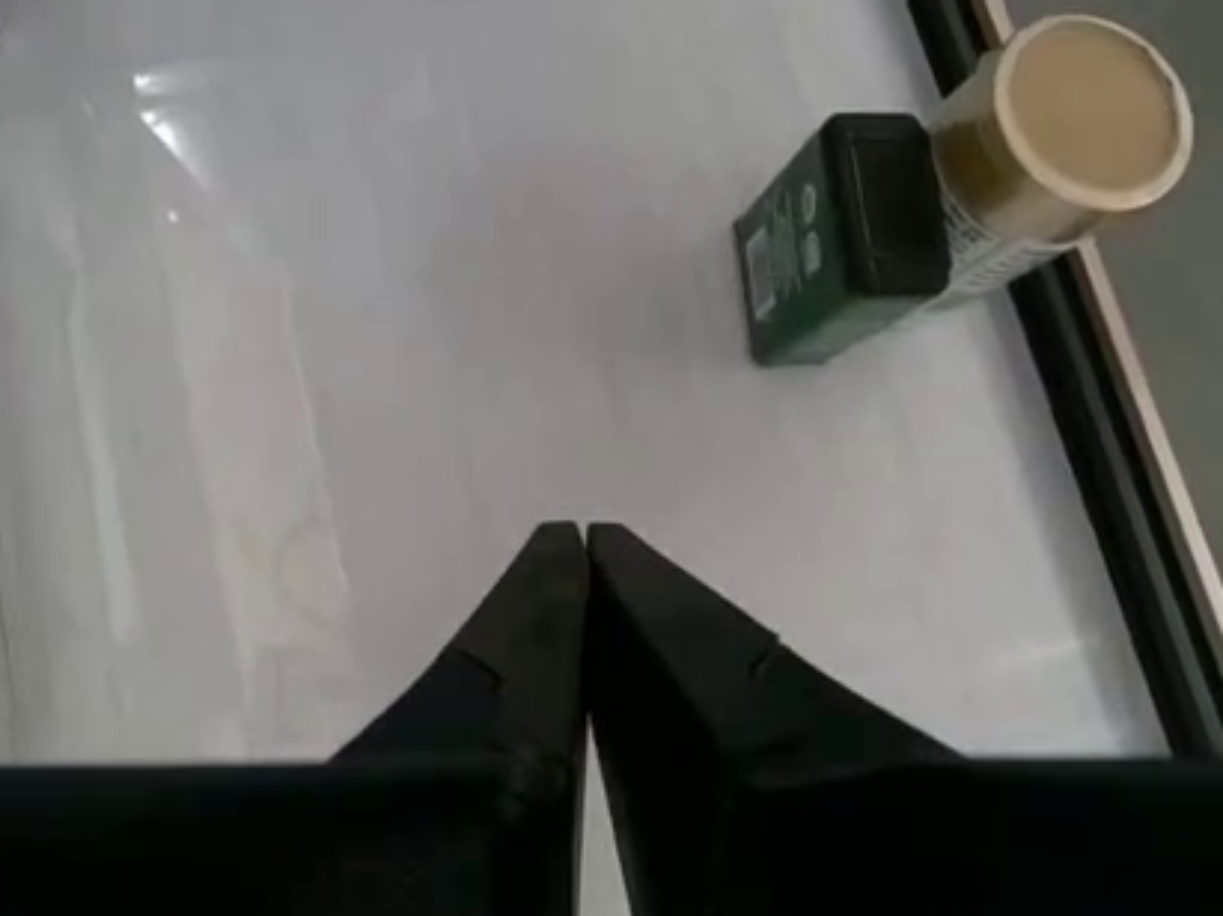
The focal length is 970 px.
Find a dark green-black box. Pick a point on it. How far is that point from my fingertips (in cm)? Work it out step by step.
Where the fingertips would meet: pixel (585, 563), depth ~ 10.9 cm
Dark green-black box: pixel (843, 251), depth ~ 27.8 cm
Ahead = object depth - fingertip depth = 27.8 - 10.9 = 16.9 cm
Right of the fingertips ~ 9.1 cm
Down from the fingertips ~ -6.1 cm
Total distance = sqrt(ahead**2 + right**2 + down**2) = sqrt(16.9**2 + 9.1**2 + (-6.1)**2) = 20.1 cm
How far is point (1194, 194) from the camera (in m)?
1.42
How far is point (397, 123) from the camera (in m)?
0.36
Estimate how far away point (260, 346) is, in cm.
33.3
